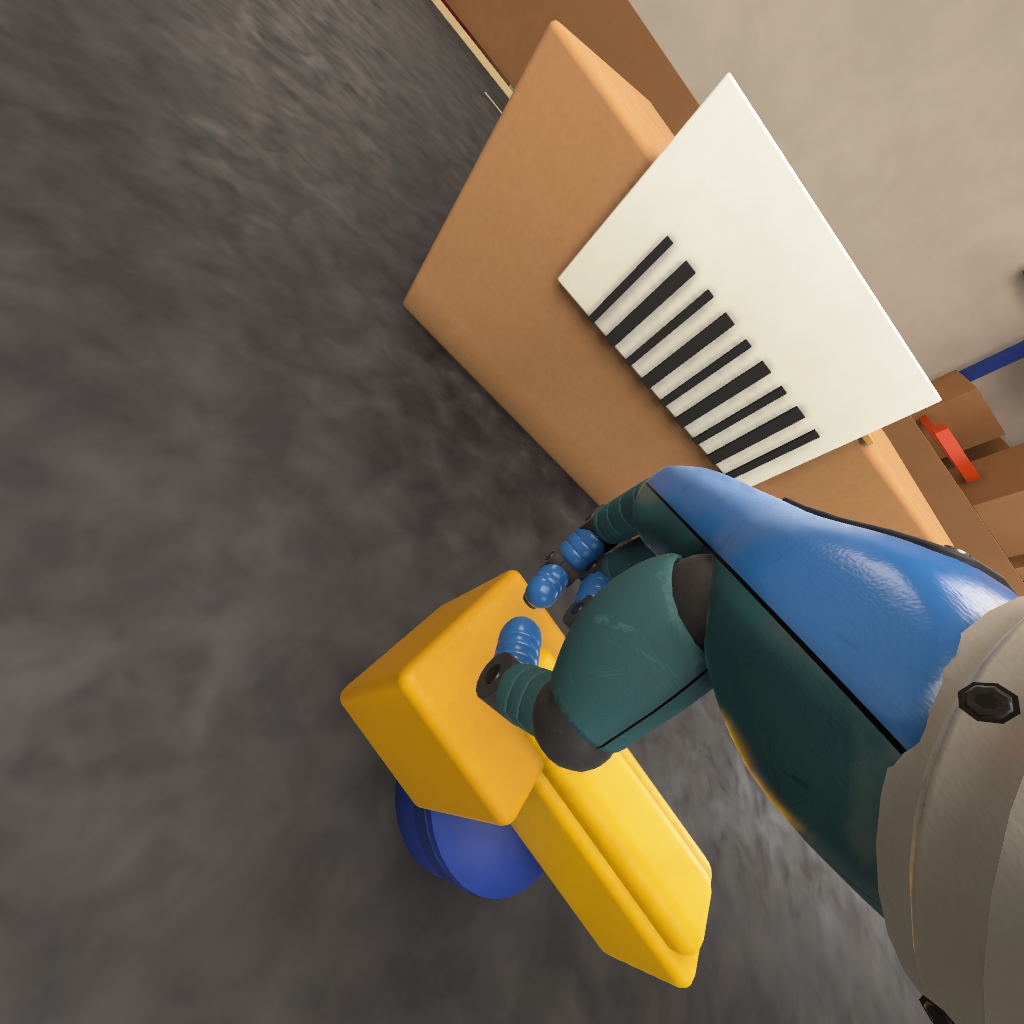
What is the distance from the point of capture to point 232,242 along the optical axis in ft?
1.18

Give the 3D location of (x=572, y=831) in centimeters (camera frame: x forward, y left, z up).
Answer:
(18.5, -2.8, -15.0)

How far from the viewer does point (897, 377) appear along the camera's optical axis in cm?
32.7

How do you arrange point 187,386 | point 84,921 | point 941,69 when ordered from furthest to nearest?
point 941,69 → point 187,386 → point 84,921

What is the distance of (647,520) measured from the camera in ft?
0.36

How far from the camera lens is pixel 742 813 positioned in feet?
1.50

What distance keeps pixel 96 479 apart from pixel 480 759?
0.27 meters

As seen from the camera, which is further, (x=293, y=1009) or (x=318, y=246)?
(x=318, y=246)

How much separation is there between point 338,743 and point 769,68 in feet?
11.69

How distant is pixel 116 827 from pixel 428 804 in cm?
14.3

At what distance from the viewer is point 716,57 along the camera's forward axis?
2.21 m

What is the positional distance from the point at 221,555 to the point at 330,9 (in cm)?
101.3

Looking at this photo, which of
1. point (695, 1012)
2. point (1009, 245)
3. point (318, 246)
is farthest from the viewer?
point (1009, 245)

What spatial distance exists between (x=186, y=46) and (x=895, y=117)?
3350 mm

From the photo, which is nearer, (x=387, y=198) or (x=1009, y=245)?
(x=387, y=198)

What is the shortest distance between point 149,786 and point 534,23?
185.1 cm

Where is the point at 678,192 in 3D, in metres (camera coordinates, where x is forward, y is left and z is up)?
(0.308, -0.130, 0.250)

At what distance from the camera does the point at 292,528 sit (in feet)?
0.94

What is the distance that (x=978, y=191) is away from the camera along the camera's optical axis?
7.085 feet

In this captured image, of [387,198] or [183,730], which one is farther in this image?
[387,198]

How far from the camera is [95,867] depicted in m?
0.18

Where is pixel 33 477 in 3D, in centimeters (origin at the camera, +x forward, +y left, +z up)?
(21.6, 26.3, 1.9)

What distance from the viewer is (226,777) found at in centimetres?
21.3
